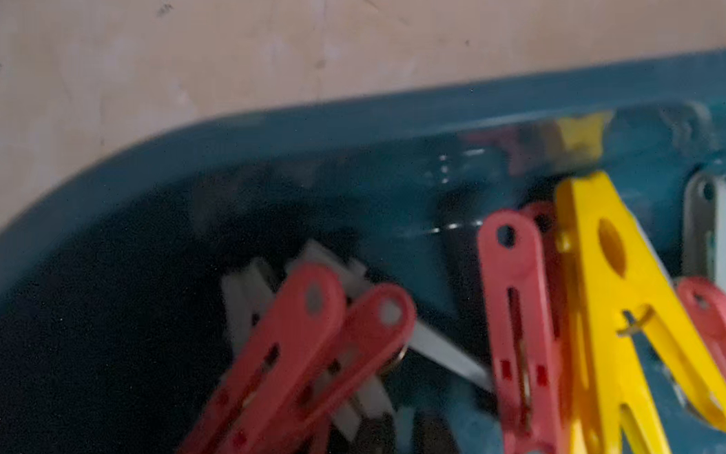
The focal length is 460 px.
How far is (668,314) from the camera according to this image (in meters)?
0.093

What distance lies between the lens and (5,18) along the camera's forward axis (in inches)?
4.62

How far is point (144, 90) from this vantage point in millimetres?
119

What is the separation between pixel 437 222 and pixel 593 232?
0.036 metres

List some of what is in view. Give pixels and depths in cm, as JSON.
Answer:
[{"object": "blurred red clothespin", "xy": [289, 397], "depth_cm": 9.0}]

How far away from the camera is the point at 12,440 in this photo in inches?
2.70

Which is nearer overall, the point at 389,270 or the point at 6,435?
the point at 6,435

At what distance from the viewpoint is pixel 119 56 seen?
118mm

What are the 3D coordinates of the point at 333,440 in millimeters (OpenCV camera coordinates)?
(-6, 41, 103)

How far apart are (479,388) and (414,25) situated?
0.088 m

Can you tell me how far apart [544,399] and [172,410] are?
82 mm

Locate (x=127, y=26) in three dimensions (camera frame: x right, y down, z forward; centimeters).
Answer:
(-5.9, -4.8, 11.8)

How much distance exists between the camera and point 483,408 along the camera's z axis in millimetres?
116

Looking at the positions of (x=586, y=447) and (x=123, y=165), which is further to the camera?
(x=586, y=447)

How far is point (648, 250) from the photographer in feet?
0.308

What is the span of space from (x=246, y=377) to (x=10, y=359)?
0.039 meters

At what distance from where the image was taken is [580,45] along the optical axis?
120 millimetres

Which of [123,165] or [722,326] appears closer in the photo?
[123,165]
